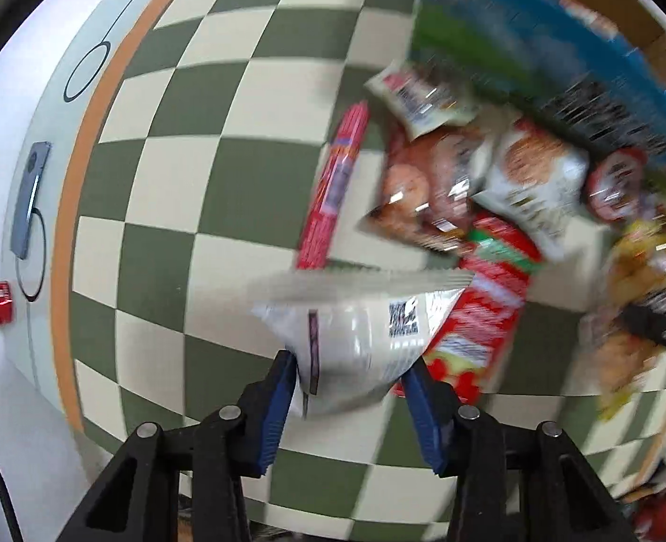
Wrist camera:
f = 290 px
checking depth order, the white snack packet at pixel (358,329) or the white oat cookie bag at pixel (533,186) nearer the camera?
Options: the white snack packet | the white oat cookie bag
the white snack packet
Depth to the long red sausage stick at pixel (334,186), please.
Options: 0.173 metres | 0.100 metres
0.173 metres
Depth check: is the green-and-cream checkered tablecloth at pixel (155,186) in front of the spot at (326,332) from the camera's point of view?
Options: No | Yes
No
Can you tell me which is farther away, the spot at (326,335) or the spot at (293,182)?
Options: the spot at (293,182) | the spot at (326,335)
the spot at (293,182)
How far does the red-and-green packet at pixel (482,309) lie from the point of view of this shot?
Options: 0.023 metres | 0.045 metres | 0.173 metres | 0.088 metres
0.173 metres
